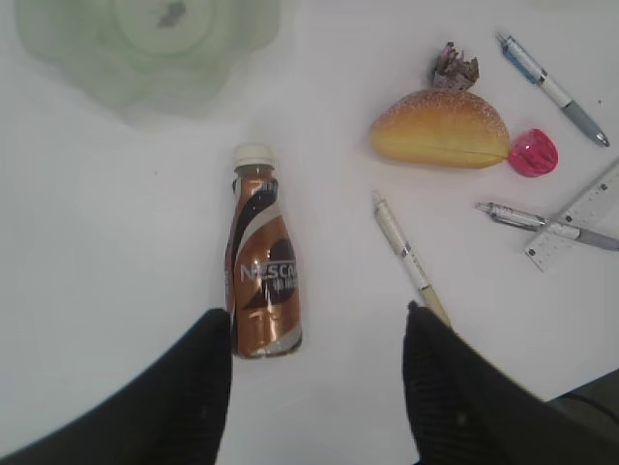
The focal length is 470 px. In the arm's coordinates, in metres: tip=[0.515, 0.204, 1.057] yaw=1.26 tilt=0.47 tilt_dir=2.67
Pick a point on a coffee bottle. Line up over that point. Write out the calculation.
Coffee bottle: pixel (261, 263)
Spot straight below the gripper: (288, 289)
Gap right in the image ≈ -0.020 m
Gap up in the image ≈ 0.020 m
Image right, in the arm's axes = (cos(yaw), sin(yaw)) = (cos(1.26), sin(1.26)) = (0.306, 0.952)
Image up, in the arm's axes = (-sin(yaw), cos(yaw)) = (-0.952, 0.306)
Move = gap right × image right + gap up × image up = -0.020 × (0.306, 0.952) + 0.020 × (-0.952, 0.306) = (-0.025, -0.013) m
Target = tip + move = (0.515, 0.204) + (-0.025, -0.013) = (0.490, 0.191) m
Length of the move = √((-0.025)² + (-0.013)²) = 0.028 m
Lined up before moving (within 0.02 m)? 0.028 ≥ 0.02, so no
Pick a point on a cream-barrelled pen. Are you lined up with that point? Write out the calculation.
Cream-barrelled pen: pixel (383, 215)
Spot straight below the gripper: (288, 289)
Gap right in the image ≈ 0.084 m
Gap up in the image ≈ 0.062 m
Image right, in the arm's axes = (cos(yaw), sin(yaw)) = (cos(1.26), sin(1.26)) = (0.306, 0.952)
Image up, in the arm's axes = (-sin(yaw), cos(yaw)) = (-0.952, 0.306)
Move = gap right × image right + gap up × image up = 0.084 × (0.306, 0.952) + 0.062 × (-0.952, 0.306) = (-0.033, 0.099) m
Target = tip + move = (0.515, 0.204) + (-0.033, 0.099) = (0.482, 0.303) m
Length of the move = √((-0.033)² + 0.099²) = 0.104 m
Lined up (within 0.02 m)? 0.104 ≥ 0.02, so no
